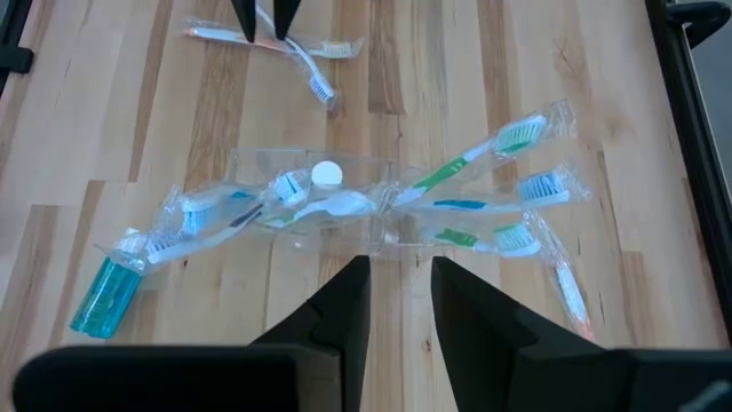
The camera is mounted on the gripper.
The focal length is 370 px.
The sideways correction needed to align the end effector with the toothbrush @ (519,135) is 73 millimetres to the right.
Looking down the gripper's axis, the fingertips are behind the toothbrush @ (519,135) by 109 millimetres.
From the wrist cam's viewpoint, getting the tool on the toothbrush @ (519,135) means going up.
